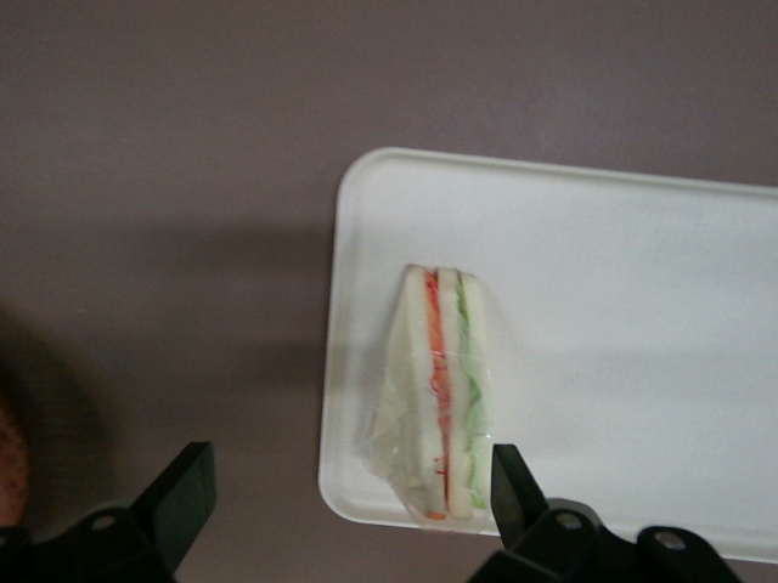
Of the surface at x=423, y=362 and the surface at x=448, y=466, the surface at x=423, y=362 is lower.
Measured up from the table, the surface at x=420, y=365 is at 43 mm.
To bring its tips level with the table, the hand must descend 164 mm.
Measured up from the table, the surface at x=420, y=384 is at 51 mm.
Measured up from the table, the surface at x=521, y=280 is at 0 mm.
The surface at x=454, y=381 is 50 mm above the table.
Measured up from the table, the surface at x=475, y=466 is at 80 mm.
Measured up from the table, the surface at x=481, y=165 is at 0 mm.
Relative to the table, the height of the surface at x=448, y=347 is 34 mm.
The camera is 310 mm above the table.
